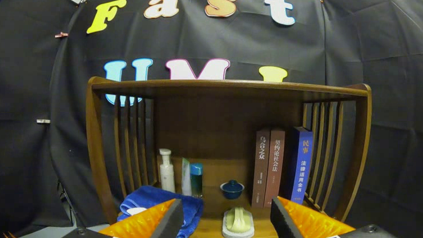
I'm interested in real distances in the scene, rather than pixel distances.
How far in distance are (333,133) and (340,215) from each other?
243 mm

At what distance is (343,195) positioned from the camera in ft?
0.979

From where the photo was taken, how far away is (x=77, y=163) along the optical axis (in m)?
1.018

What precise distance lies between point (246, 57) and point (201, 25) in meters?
0.346

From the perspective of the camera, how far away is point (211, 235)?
0.352m

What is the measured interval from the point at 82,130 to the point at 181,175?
81.9 centimetres

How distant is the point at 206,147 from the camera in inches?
25.05

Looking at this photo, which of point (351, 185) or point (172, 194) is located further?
point (172, 194)

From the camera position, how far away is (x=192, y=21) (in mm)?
940

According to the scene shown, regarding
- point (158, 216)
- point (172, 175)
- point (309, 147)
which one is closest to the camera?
point (158, 216)

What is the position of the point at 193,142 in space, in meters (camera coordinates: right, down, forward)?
(-0.064, 0.092, 0.640)

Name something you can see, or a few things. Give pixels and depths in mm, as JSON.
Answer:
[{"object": "small blue lidded cup", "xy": [232, 188], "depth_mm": 526}, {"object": "countertop", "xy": [207, 237], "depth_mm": 345}, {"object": "top shelf", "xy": [224, 85], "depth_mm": 287}, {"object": "blue towel", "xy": [148, 195], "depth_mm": 421}, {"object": "teal-capped bottle", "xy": [196, 179], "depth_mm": 528}, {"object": "white bottle", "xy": [166, 171], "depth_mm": 532}]

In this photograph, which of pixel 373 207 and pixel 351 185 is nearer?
pixel 351 185

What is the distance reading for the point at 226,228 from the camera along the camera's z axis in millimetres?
355

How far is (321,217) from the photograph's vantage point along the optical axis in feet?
0.284

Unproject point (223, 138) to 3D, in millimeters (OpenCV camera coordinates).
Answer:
(42, 75, 630)

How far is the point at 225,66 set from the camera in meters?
0.908

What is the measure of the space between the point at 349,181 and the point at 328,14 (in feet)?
4.098
